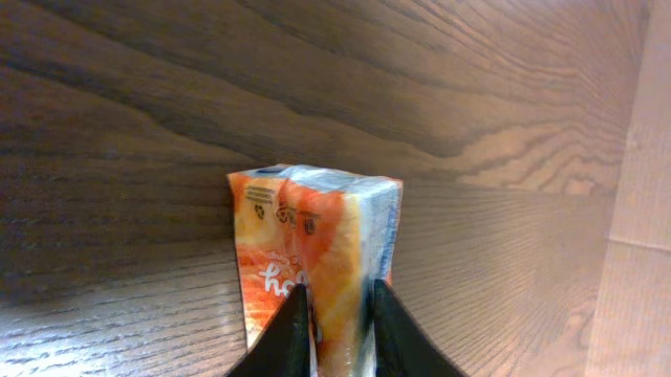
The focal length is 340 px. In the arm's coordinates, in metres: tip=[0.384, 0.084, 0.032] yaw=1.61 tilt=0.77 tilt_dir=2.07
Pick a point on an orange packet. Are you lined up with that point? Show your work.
Orange packet: at (314, 226)
Going straight down, the gripper lands at: (331, 311)
Error right in the picture ≈ -0.011 m
Error up in the picture ≈ 0.026 m
Picture right, in the arm's axes = (cos(yaw), sin(yaw)) = (cos(1.61), sin(1.61)) = (-0.039, 0.999)
Picture up, in the arm's axes = (-sin(yaw), cos(yaw)) = (-0.999, -0.039)
Move = error right × picture right + error up × picture up = -0.011 × (-0.039, 0.999) + 0.026 × (-0.999, -0.039) = (-0.026, -0.012) m
Goal = tip + move = (0.384, 0.084) + (-0.026, -0.012) = (0.358, 0.072) m
Length of the move = √((-0.026)² + (-0.012)²) = 0.029 m
Lined up (within 0.02 m)? 0.029 ≥ 0.02, so no
